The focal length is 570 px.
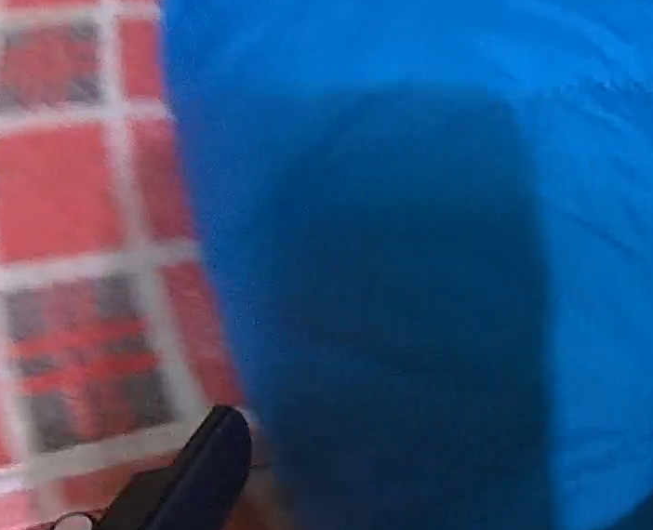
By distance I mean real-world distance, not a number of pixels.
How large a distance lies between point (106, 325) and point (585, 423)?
117mm

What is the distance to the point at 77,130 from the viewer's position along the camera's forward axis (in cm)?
16.4

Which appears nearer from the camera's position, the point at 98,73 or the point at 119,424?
the point at 119,424

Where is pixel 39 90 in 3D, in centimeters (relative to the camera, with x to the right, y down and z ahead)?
(-9.8, -5.5, 16.6)

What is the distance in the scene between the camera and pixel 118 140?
0.17m

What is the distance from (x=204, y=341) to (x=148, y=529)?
7.4 centimetres

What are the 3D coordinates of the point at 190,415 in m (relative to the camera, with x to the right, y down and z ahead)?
(-0.036, 0.037, 0.140)

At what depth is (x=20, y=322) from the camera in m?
0.14

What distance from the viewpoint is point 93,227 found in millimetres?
153

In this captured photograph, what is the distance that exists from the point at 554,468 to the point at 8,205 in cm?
15.4

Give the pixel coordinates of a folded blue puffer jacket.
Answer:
(520, 169)

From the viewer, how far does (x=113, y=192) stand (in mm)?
160

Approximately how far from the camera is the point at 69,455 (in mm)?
126

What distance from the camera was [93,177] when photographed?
0.16 meters

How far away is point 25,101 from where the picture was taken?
0.16 m

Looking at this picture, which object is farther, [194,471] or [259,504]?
[259,504]

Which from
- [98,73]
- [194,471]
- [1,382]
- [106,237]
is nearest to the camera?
[194,471]
